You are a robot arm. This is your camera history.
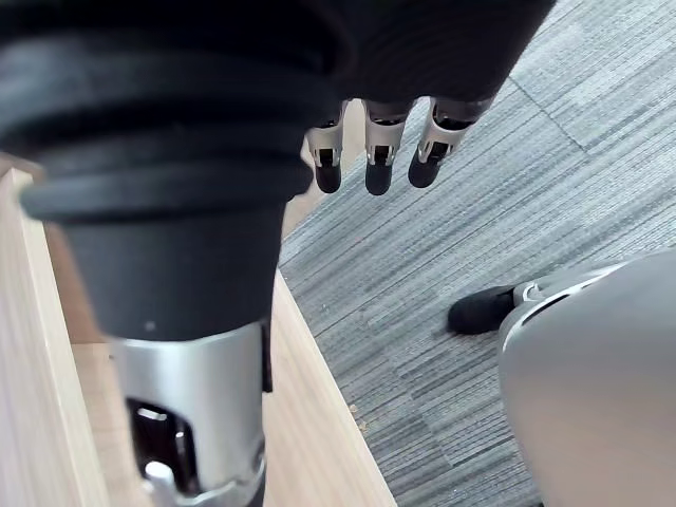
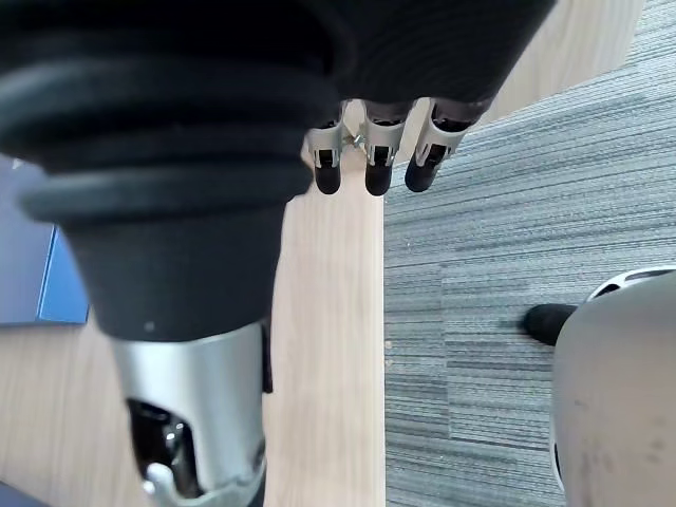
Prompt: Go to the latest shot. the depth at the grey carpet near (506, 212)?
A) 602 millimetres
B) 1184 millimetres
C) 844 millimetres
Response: A

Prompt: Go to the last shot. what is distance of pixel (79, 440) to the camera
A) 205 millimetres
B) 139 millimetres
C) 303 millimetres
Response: C

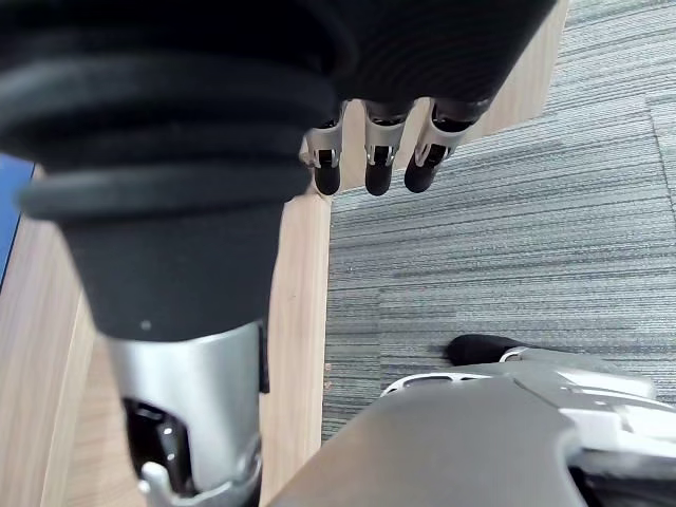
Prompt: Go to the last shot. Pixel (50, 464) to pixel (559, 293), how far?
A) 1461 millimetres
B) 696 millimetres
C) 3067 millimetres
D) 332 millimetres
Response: B

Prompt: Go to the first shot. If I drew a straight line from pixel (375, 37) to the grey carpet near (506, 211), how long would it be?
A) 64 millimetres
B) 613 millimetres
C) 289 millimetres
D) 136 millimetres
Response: B

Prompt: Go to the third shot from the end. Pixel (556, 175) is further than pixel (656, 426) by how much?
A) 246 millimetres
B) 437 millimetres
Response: B

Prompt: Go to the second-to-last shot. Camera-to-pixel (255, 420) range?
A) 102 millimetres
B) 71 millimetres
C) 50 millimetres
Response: B

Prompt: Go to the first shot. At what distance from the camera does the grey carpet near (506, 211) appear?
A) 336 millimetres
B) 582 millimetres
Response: B

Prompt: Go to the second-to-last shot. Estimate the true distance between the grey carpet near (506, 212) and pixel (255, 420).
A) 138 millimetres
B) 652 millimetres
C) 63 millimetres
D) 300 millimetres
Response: B

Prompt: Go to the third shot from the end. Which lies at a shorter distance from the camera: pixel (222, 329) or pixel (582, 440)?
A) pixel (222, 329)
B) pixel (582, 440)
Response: A

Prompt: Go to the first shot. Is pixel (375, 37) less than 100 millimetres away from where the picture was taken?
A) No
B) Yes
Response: B

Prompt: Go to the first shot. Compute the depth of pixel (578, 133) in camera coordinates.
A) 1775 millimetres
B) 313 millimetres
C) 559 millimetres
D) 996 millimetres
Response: C

